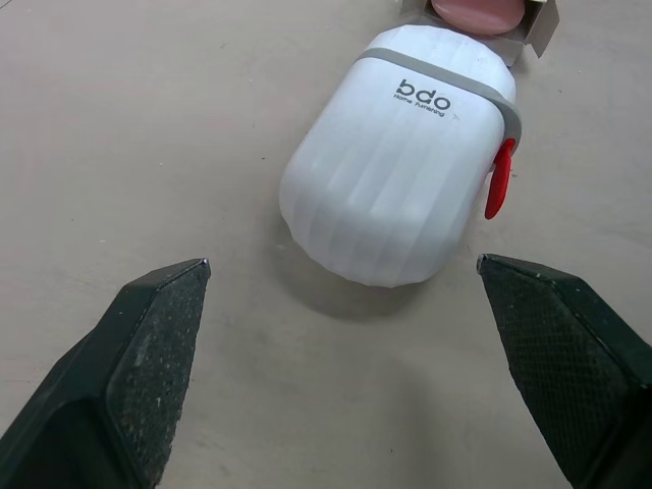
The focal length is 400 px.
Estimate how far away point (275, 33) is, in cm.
21.7
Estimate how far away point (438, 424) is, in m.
0.120
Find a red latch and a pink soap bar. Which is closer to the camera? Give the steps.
Red latch: pixel (498, 178), depth ≈ 14.8 cm
Pink soap bar: pixel (478, 15), depth ≈ 19.1 cm
Comparison: 14.8 < 19.1
Answer: red latch
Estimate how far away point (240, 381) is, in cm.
12.6
